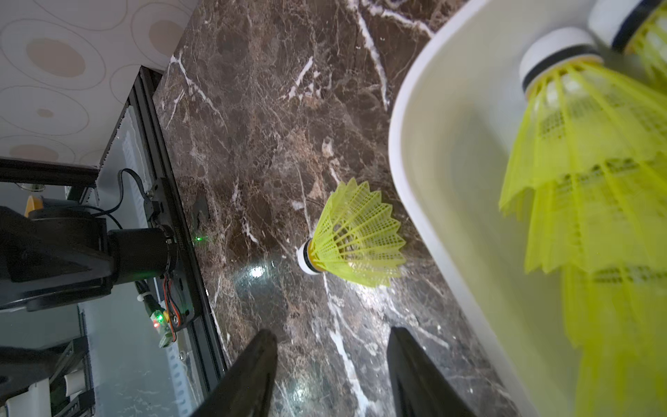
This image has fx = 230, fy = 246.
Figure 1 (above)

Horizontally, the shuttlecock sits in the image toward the right.
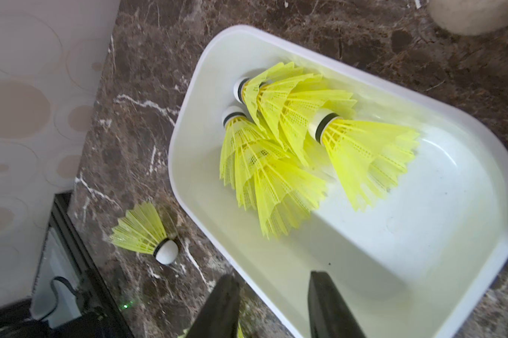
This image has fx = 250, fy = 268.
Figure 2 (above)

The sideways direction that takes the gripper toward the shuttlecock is left.
